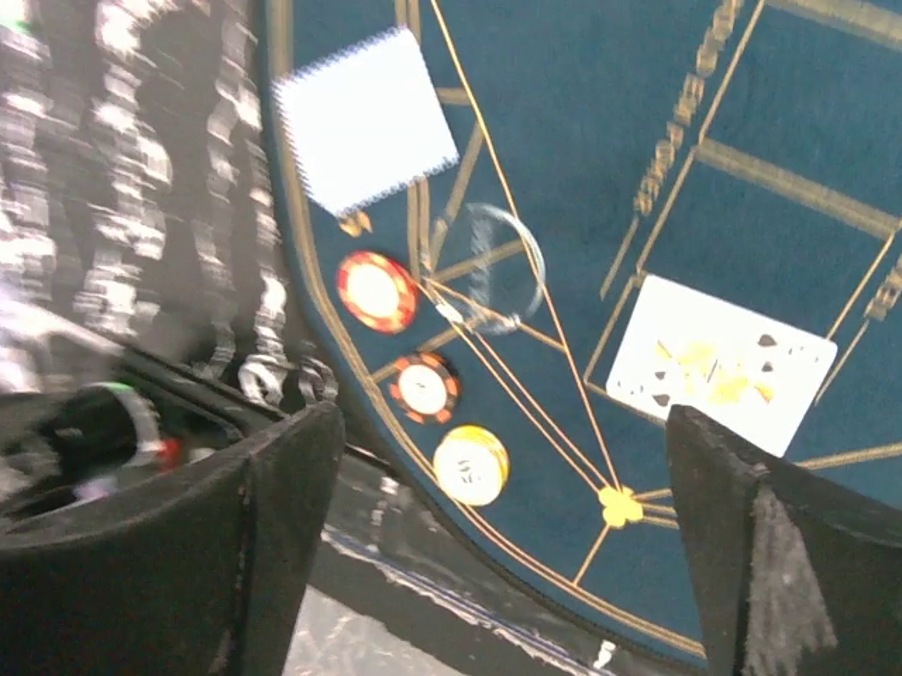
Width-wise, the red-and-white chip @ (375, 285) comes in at 5 cm.
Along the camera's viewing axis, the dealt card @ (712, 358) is 28 cm out.
